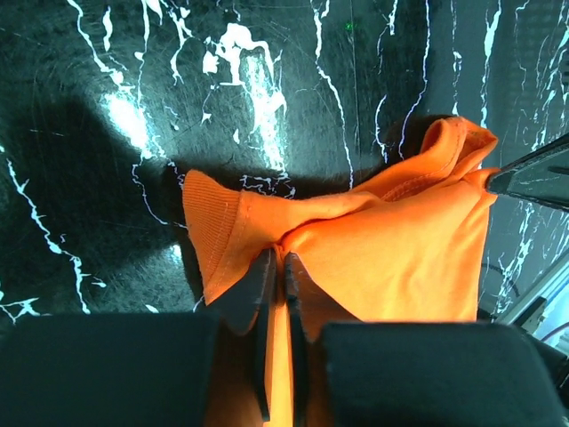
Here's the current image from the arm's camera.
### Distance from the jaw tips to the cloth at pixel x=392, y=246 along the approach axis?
Roughly 2.5 centimeters ahead of the tips.

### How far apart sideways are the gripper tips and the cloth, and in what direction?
Just about 5.8 centimeters to the right.

